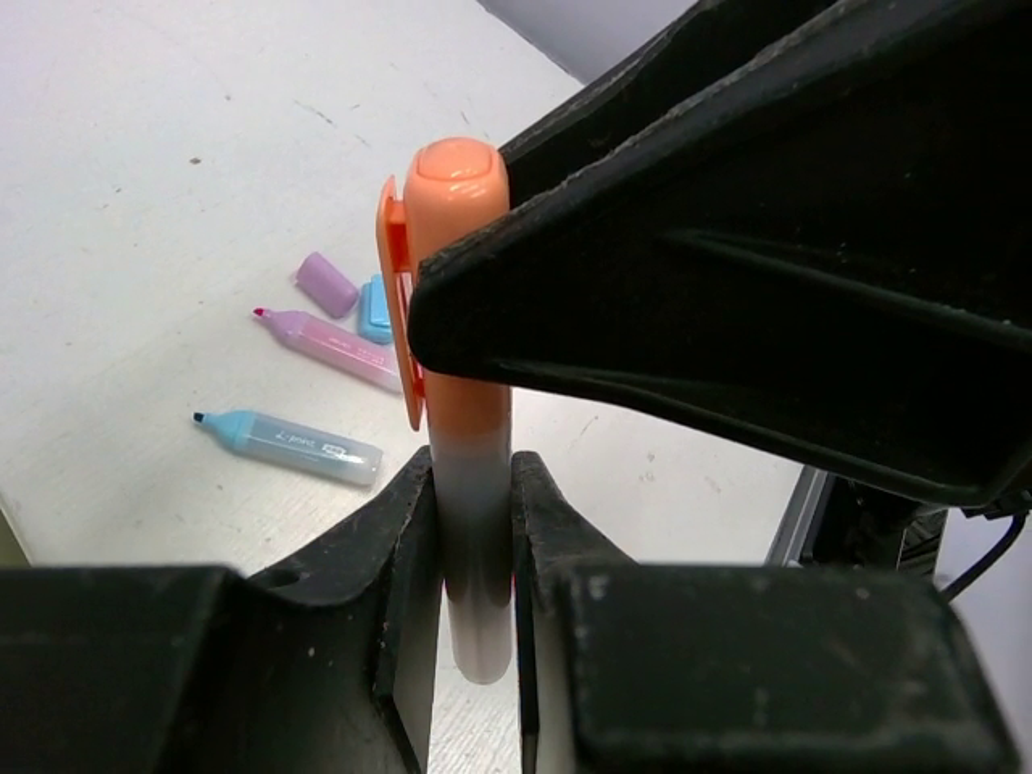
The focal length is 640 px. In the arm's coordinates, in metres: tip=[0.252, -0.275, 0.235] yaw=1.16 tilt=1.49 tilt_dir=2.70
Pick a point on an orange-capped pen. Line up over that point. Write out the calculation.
Orange-capped pen: at (460, 212)
Spot straight below the gripper: (481, 464)
Error right in the picture: about -0.028 m
Error up in the picture: about -0.004 m
Picture right, in the arm's axes = (cos(yaw), sin(yaw)) = (cos(1.16), sin(1.16)) = (0.399, 0.917)
Picture up, in the arm's axes = (-sin(yaw), cos(yaw)) = (-0.917, 0.399)
Move = error right * picture right + error up * picture up = -0.028 * (0.399, 0.917) + (-0.004) * (-0.917, 0.399) = (-0.008, -0.027) m
Goal = tip + move = (0.252, -0.275) + (-0.008, -0.027) = (0.244, -0.302) m
Length of the move = sqrt((-0.008)^2 + (-0.027)^2) = 0.028 m
Lined up before moving (within 0.02 m)? 0.028 >= 0.02, so no
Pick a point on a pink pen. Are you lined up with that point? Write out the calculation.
Pink pen: at (331, 342)
Spot straight below the gripper: (481, 464)
Error right in the picture: about -0.037 m
Error up in the picture: about 0.172 m
Picture right, in the arm's axes = (cos(yaw), sin(yaw)) = (cos(1.16), sin(1.16)) = (0.399, 0.917)
Picture up, in the arm's axes = (-sin(yaw), cos(yaw)) = (-0.917, 0.399)
Move = error right * picture right + error up * picture up = -0.037 * (0.399, 0.917) + 0.172 * (-0.917, 0.399) = (-0.172, 0.035) m
Goal = tip + move = (0.252, -0.275) + (-0.172, 0.035) = (0.080, -0.240) m
Length of the move = sqrt((-0.172)^2 + 0.035^2) = 0.176 m
Lined up (within 0.02 m)? 0.176 >= 0.02, so no
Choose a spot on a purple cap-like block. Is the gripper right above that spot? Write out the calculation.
Purple cap-like block: at (326, 286)
Spot straight below the gripper: (481, 464)
Error right in the picture: about -0.047 m
Error up in the picture: about 0.212 m
Picture right, in the arm's axes = (cos(yaw), sin(yaw)) = (cos(1.16), sin(1.16)) = (0.399, 0.917)
Picture up, in the arm's axes = (-sin(yaw), cos(yaw)) = (-0.917, 0.399)
Move = error right * picture right + error up * picture up = -0.047 * (0.399, 0.917) + 0.212 * (-0.917, 0.399) = (-0.213, 0.041) m
Goal = tip + move = (0.252, -0.275) + (-0.213, 0.041) = (0.039, -0.234) m
Length of the move = sqrt((-0.213)^2 + 0.041^2) = 0.217 m
Lined up (within 0.02 m)? 0.217 >= 0.02, so no
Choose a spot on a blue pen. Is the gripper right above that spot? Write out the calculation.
Blue pen: at (292, 447)
Spot straight below the gripper: (481, 464)
Error right in the picture: about -0.045 m
Error up in the picture: about 0.100 m
Picture right, in the arm's axes = (cos(yaw), sin(yaw)) = (cos(1.16), sin(1.16)) = (0.399, 0.917)
Picture up, in the arm's axes = (-sin(yaw), cos(yaw)) = (-0.917, 0.399)
Move = error right * picture right + error up * picture up = -0.045 * (0.399, 0.917) + 0.100 * (-0.917, 0.399) = (-0.110, -0.001) m
Goal = tip + move = (0.252, -0.275) + (-0.110, -0.001) = (0.142, -0.276) m
Length of the move = sqrt((-0.110)^2 + (-0.001)^2) = 0.110 m
Lined up (within 0.02 m)? 0.110 >= 0.02, so no
